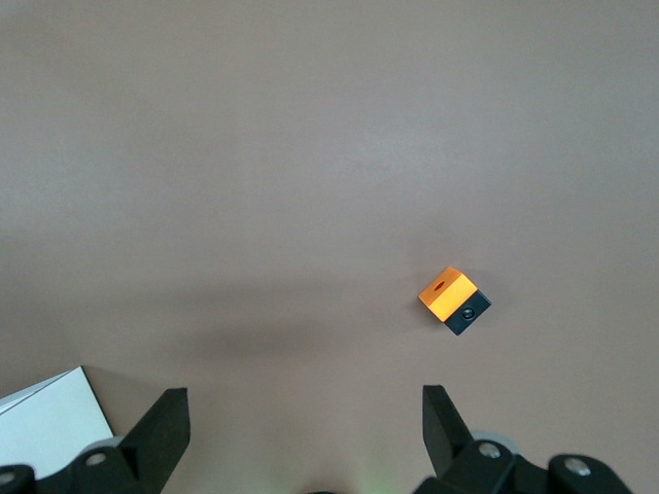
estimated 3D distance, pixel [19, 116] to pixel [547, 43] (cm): 84.8
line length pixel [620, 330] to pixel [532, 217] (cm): 24.8
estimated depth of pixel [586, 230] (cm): 64.7
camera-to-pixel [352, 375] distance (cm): 67.8
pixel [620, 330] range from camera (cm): 66.5
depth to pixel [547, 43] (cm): 61.6
